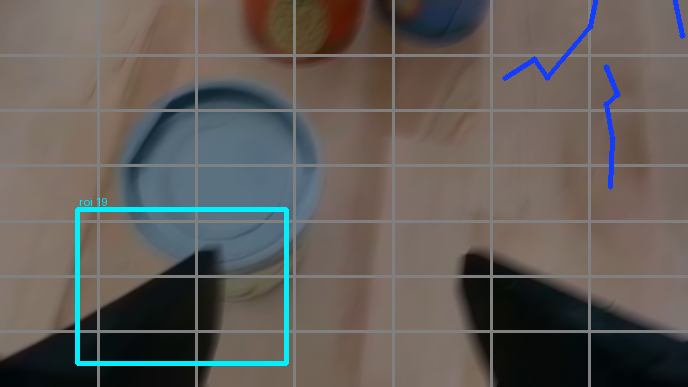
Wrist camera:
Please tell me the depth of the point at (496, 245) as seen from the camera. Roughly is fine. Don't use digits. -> Twenty-four centimetres
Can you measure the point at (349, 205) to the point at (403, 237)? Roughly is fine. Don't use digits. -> Three centimetres
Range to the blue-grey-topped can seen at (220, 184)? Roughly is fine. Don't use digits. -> Sixteen centimetres
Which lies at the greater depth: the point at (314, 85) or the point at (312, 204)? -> The point at (314, 85)
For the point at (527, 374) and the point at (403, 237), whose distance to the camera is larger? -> The point at (403, 237)
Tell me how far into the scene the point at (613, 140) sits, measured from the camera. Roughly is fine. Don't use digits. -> Twenty-seven centimetres
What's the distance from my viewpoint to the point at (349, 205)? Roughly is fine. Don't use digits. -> Twenty-four centimetres
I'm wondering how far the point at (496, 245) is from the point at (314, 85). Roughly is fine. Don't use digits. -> Thirteen centimetres
